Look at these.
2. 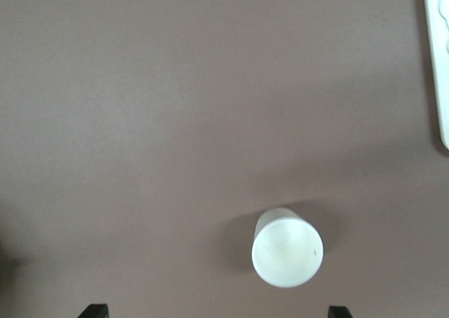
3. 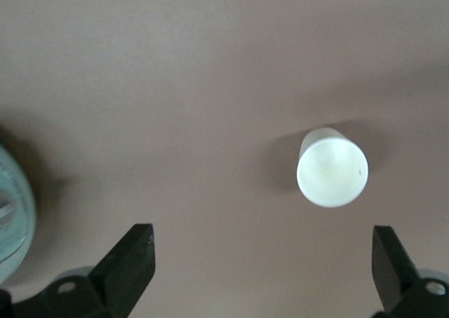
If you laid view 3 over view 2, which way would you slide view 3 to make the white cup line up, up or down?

down

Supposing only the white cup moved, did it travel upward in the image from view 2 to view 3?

yes

